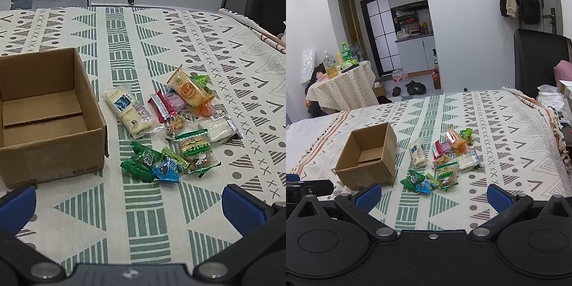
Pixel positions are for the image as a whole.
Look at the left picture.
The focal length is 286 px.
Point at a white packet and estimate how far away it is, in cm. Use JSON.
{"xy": [130, 112], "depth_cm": 49.3}
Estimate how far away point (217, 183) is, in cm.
44.0
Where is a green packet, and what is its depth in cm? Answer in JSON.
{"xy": [144, 162], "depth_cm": 41.9}
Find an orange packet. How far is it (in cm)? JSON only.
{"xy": [188, 91], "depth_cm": 53.7}
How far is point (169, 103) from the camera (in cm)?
53.9
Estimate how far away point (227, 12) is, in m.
0.948
